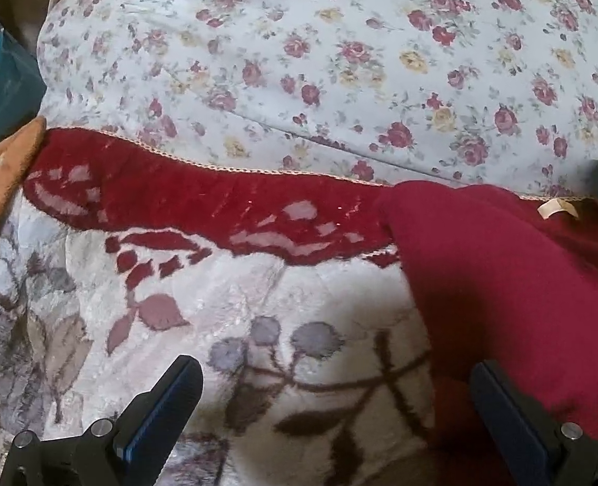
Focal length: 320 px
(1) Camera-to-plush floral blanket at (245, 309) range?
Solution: Around 18.6 centimeters.
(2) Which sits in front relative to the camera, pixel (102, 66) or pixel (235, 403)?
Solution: Pixel (235, 403).
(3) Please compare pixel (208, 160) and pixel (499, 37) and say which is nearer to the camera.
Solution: Pixel (499, 37).
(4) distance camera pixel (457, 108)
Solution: Around 26.1 centimeters.
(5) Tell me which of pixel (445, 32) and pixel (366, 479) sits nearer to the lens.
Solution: Pixel (366, 479).
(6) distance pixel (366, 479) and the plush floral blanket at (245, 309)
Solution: Around 11.5 centimeters.
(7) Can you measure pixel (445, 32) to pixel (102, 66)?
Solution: Around 43.9 centimeters.
